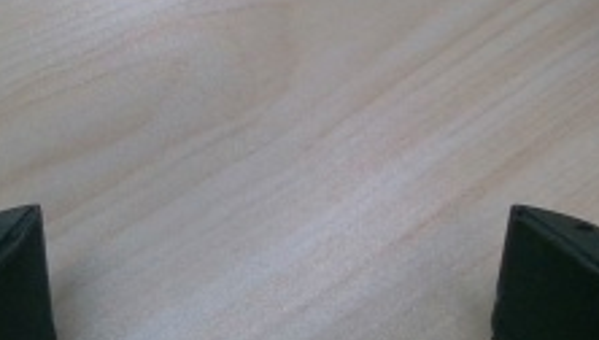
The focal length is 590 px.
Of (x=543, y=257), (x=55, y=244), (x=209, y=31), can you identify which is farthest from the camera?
(x=209, y=31)

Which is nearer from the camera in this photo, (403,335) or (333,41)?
(403,335)

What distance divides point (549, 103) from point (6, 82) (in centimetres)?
14.6

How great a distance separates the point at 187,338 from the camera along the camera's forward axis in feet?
0.397

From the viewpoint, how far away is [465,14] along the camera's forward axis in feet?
0.601

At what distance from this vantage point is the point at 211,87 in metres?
0.156

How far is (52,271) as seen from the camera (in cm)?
12.4

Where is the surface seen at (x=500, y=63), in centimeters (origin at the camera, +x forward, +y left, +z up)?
(17.5, -5.5, 2.9)

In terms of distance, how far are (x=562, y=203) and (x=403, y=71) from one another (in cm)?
5.2

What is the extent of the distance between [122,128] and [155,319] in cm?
5.1

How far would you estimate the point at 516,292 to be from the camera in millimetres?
101

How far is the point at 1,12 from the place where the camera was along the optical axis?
0.160 meters

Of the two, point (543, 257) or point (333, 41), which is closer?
point (543, 257)

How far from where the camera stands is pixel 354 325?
129 mm

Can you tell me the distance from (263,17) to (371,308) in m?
0.089

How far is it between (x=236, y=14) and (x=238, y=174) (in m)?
0.053

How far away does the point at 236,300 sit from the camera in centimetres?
12.7

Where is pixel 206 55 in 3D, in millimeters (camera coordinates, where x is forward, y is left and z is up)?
(162, 26, 32)

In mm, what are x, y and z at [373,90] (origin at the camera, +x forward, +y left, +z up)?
(163, -19, 21)

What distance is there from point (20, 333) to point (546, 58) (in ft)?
0.516

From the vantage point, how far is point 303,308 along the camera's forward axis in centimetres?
12.9

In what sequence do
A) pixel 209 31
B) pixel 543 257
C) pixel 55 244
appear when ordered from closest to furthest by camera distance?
pixel 543 257 → pixel 55 244 → pixel 209 31
